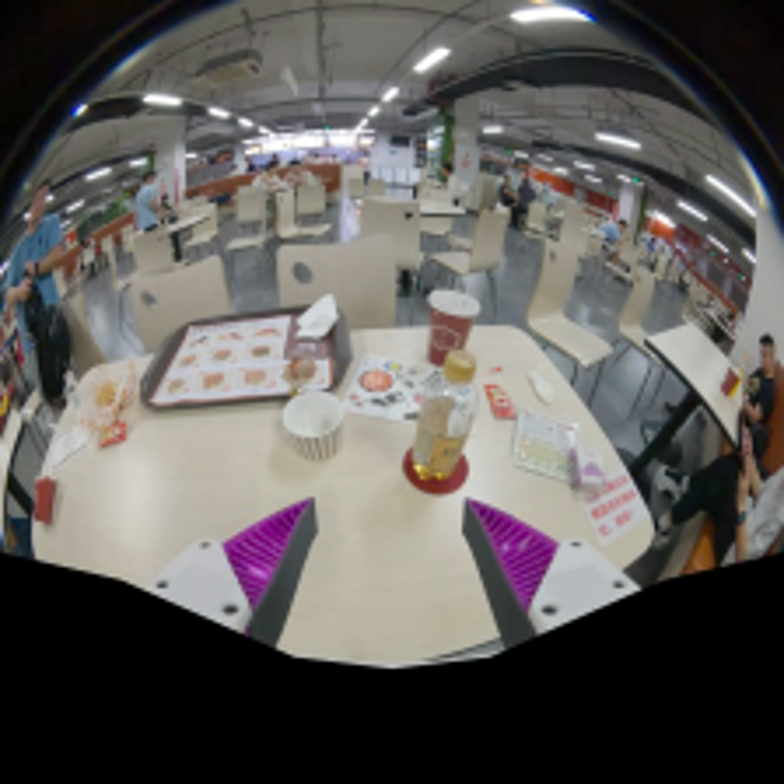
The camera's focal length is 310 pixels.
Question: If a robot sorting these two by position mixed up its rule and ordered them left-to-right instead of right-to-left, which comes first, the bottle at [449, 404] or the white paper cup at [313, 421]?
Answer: the white paper cup

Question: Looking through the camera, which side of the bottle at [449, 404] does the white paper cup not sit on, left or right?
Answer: right

